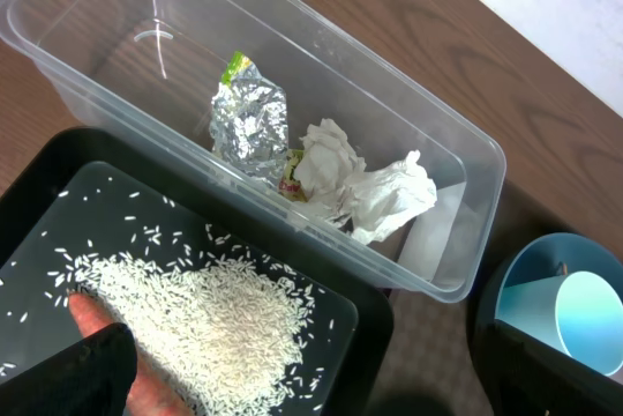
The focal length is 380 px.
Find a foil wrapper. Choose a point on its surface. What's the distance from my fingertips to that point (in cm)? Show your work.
Where the fingertips would meet: pixel (298, 341), depth ≈ 9.5 cm
Foil wrapper: pixel (249, 99), depth ≈ 28.5 cm
Forward = object depth - fingertip depth = 28.5 - 9.5 = 19.0 cm
Right of the fingertips ≈ -3.9 cm
Down from the fingertips ≈ -11.6 cm
Distance = sqrt(forward^2 + right^2 + down^2) = sqrt(19.0^2 + (-3.9)^2 + (-11.6)^2) = 22.6 cm
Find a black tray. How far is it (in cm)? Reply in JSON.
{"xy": [29, 213], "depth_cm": 24.5}
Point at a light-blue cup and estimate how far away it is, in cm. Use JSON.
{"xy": [583, 335], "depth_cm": 30.9}
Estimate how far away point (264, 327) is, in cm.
28.6
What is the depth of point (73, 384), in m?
0.071
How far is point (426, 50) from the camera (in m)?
0.416
